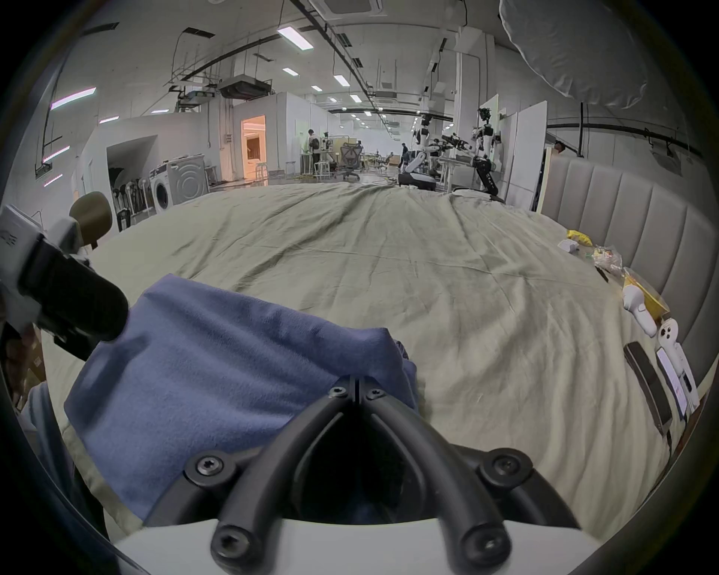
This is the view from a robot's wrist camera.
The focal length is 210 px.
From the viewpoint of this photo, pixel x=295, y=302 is 7.9 inches away.
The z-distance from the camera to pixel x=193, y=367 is 4.5 inches.
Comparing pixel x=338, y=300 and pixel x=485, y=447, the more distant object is pixel x=338, y=300.
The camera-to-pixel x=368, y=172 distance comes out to 220.5 inches.
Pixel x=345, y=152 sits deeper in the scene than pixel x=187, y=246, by 160.8 inches.
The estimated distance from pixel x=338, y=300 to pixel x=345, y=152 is 208.3 inches.
